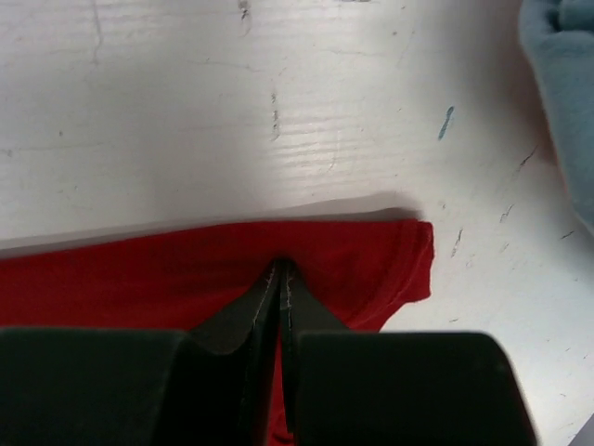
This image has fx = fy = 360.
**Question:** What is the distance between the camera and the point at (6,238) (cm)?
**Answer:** Approximately 11.7 cm

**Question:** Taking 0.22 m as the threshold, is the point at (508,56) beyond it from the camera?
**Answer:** No

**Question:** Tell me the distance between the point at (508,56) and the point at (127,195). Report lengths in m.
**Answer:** Approximately 0.135 m

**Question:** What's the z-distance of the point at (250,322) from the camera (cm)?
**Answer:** Approximately 8.5 cm

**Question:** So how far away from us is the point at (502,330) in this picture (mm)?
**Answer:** Approximately 213 mm

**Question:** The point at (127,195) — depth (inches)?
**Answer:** Approximately 4.7 in

